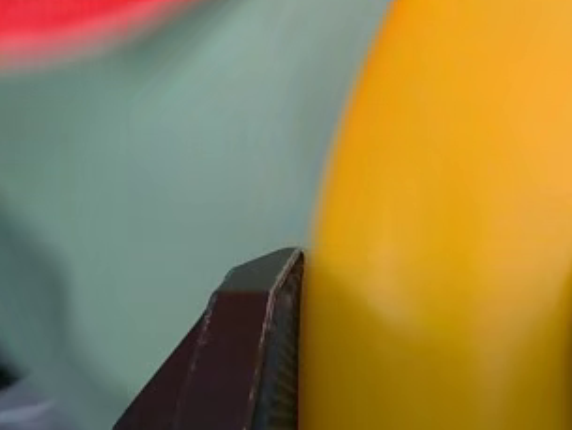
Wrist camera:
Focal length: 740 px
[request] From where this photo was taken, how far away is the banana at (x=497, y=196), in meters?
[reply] 0.077 m.
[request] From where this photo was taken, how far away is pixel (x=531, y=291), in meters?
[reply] 0.075 m.
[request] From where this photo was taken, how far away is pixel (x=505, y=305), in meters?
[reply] 0.075 m.
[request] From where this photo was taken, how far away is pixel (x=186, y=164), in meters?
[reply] 0.142 m.
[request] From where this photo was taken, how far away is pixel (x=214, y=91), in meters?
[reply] 0.140 m.
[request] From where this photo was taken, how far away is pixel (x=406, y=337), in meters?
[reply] 0.077 m.
